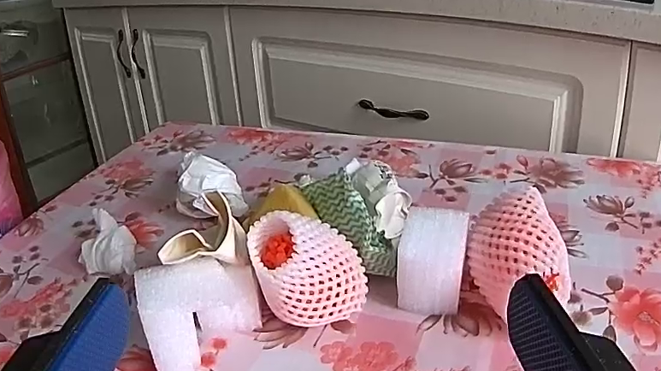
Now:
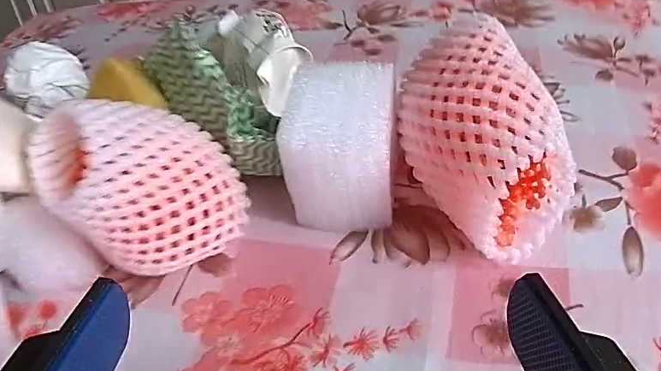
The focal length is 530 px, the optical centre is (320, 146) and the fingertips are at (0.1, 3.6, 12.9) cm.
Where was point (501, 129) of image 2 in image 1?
[530, 256]
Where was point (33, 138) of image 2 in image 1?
[250, 229]
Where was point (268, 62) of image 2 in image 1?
[382, 201]
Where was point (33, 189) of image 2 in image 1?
[243, 261]
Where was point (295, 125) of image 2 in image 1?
[408, 245]
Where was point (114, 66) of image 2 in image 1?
[287, 190]
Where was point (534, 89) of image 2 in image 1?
[552, 235]
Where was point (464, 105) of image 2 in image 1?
[510, 241]
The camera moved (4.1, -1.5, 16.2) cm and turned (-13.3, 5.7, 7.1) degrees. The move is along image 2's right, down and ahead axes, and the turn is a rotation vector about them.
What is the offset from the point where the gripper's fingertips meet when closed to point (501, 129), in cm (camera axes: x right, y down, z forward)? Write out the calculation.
Match in image 1: (530, 256)
Lens distortion: too large to triangulate
Depth ≈ 20.8 cm
Right of the camera ≈ 7.4 cm
Down from the camera ≈ -0.7 cm
From the fingertips = (right, down, depth) - fingertips = (7.4, -0.7, 20.8) - (0.1, 3.6, 12.9) = (7.3, -4.3, 7.9) cm
Is that point where the fingertips would close? no
